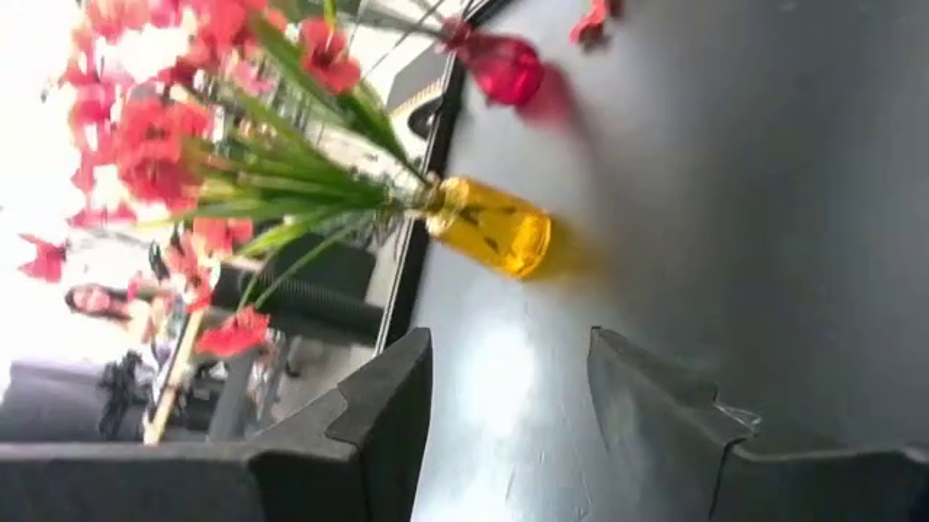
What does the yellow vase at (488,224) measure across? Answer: 5.6 cm
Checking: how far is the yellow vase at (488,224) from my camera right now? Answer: 36.3 cm
